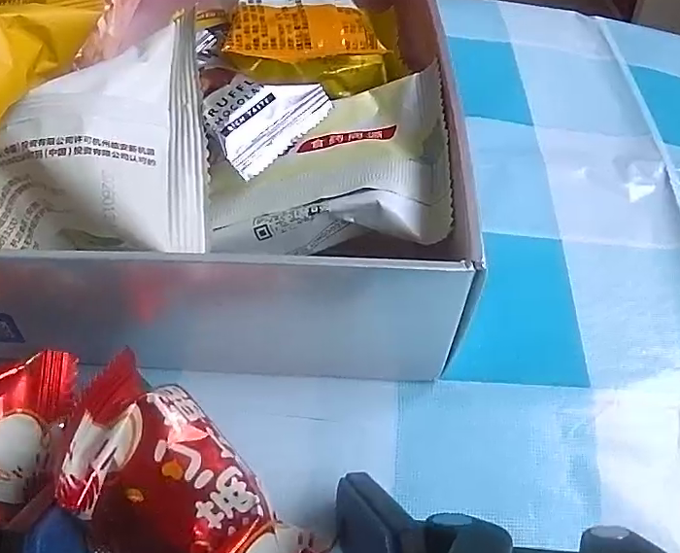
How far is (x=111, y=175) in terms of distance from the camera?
0.163 m

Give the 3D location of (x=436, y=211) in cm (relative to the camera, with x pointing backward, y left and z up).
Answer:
(-17.9, -2.4, 1.6)

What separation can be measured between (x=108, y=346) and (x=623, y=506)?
138 millimetres

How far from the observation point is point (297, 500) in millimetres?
165

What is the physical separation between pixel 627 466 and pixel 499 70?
0.552ft

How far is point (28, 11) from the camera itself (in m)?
0.199

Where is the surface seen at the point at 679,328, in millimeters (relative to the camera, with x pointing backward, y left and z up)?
(-208, -106, -14)

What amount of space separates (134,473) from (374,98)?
137 mm

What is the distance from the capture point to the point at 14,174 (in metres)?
0.165

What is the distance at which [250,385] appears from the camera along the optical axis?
0.182 meters

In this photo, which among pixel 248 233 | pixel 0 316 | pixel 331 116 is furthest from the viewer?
pixel 331 116

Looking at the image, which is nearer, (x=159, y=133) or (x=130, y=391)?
(x=130, y=391)

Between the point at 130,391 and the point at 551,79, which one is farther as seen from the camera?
the point at 551,79

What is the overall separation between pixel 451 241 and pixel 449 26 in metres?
0.166

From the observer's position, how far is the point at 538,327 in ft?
0.666

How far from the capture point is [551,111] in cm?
26.9

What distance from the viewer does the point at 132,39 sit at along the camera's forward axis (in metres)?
0.281
